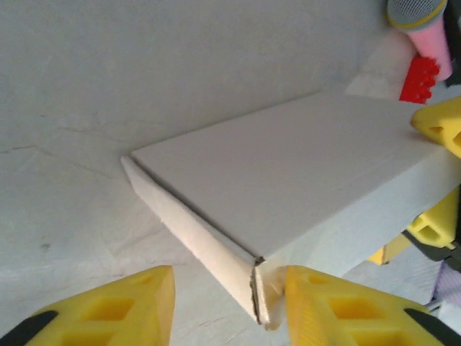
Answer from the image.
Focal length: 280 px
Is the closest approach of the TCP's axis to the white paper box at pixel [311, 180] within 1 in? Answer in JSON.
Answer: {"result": false}
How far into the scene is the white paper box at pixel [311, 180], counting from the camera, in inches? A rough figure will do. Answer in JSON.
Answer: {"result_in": 5}
